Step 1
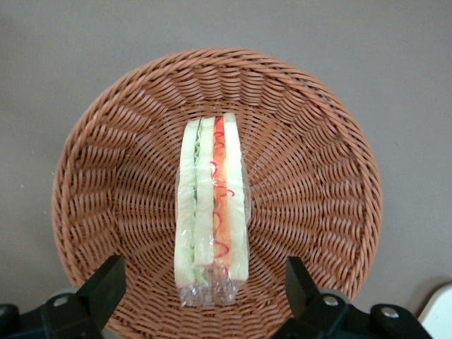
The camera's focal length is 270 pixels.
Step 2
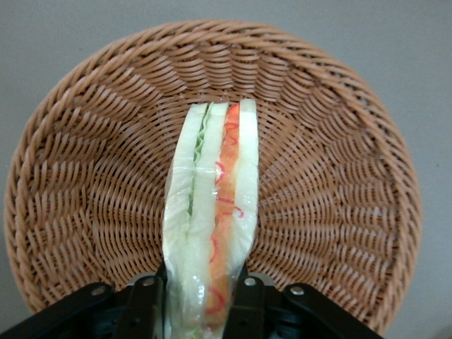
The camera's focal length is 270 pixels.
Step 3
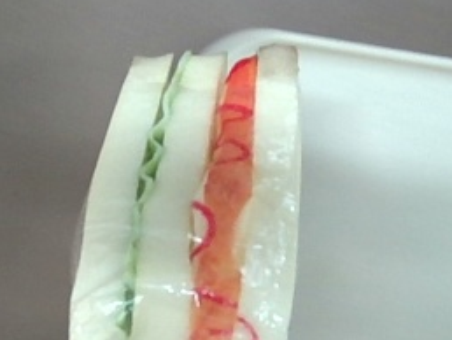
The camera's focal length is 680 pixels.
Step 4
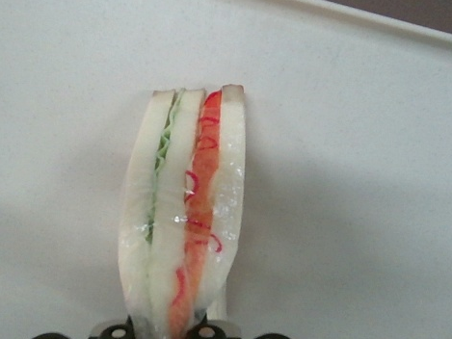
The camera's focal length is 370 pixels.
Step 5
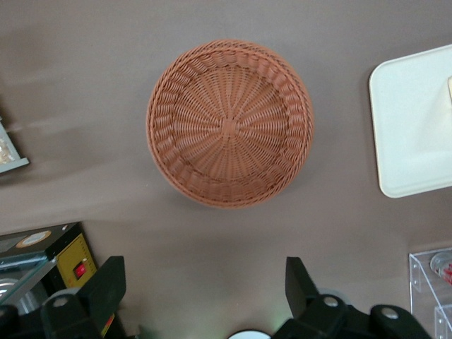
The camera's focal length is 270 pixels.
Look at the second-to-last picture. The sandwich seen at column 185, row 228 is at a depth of five inches.
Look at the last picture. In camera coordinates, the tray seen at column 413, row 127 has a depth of twenty-one inches.
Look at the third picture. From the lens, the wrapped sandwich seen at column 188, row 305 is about five inches away.
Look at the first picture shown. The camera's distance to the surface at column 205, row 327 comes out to eleven inches.
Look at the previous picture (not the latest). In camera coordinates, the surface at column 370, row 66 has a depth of eight inches.
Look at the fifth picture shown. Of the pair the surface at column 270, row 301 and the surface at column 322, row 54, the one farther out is the surface at column 270, row 301.
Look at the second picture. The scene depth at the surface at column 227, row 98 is nine inches.
